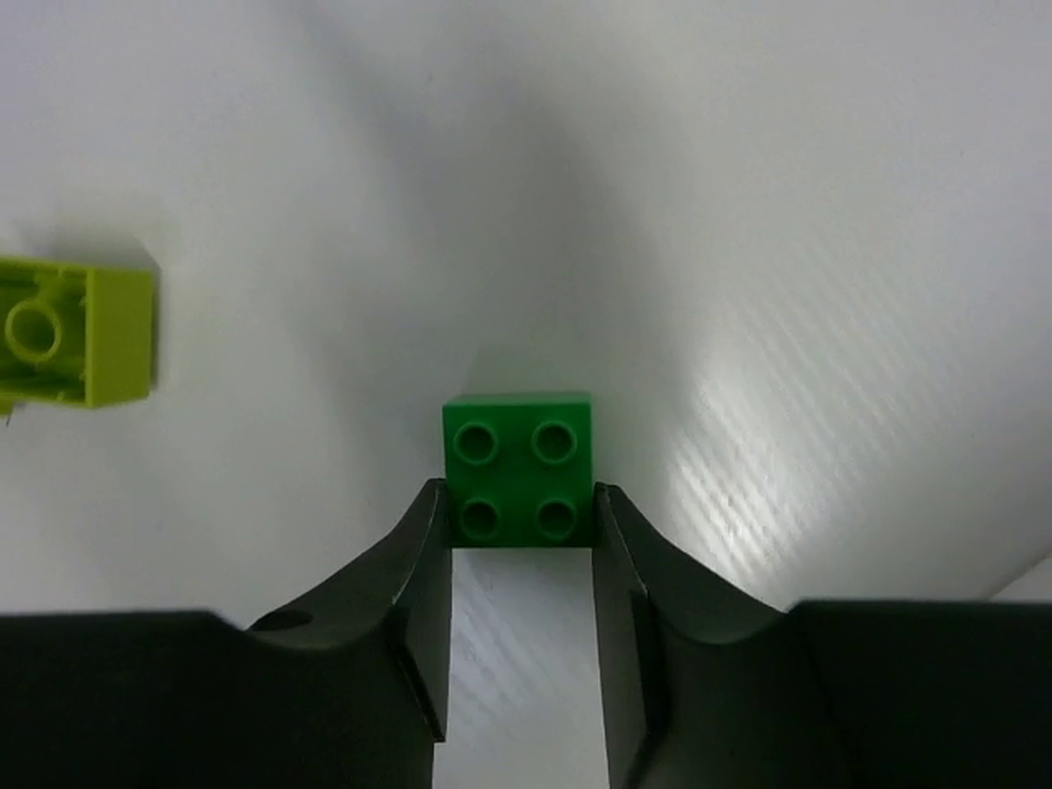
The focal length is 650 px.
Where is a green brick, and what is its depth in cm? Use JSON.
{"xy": [516, 447], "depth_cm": 13.5}
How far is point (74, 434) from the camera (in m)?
0.167
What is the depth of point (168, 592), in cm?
17.0
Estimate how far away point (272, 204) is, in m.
0.154
